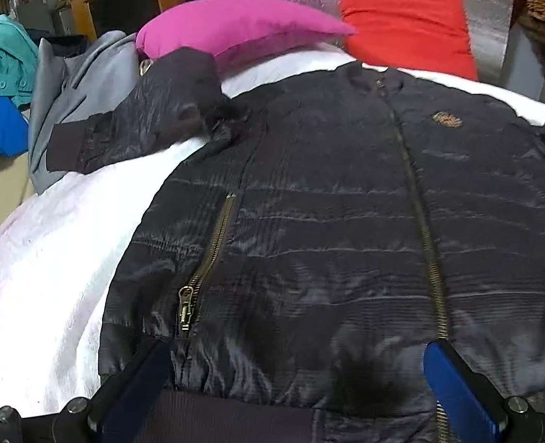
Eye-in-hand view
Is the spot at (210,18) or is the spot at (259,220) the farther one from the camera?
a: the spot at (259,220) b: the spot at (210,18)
b
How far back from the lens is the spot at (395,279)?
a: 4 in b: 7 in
b
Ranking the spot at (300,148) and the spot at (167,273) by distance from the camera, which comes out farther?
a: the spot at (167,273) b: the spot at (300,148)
b
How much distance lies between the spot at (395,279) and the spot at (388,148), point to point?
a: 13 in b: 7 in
b
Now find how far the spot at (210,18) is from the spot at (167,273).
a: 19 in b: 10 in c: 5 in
a
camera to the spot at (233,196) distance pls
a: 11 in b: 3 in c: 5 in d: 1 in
a
